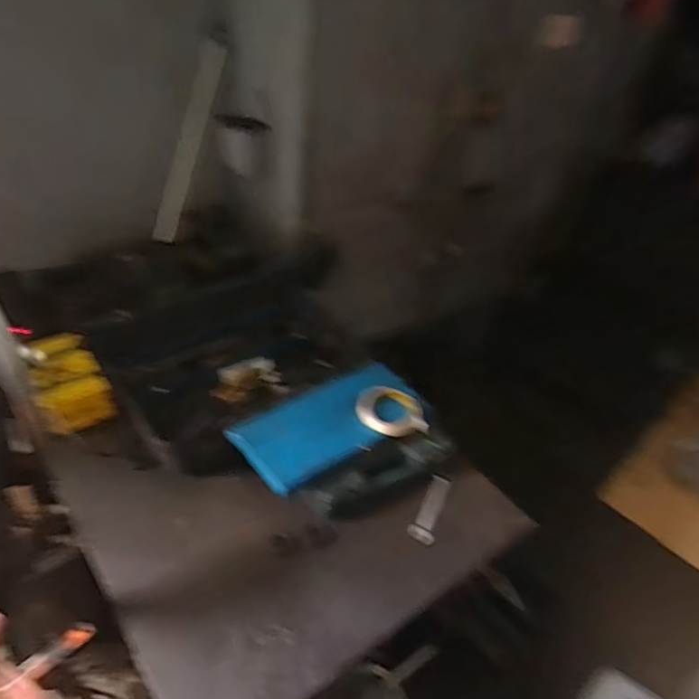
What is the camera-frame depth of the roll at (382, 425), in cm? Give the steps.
Edge pixels: (355, 402), (428, 426)
True size parallel to the image plane ≈ 13.1 cm
Size in the image = sqrt((428 - 355)^2 + (426 - 402)^2) = 77 px
Focal length ≈ 520 px
Depth = focal length * true size / size in the image = 520 * 13.1 / 77 = 88.5 cm
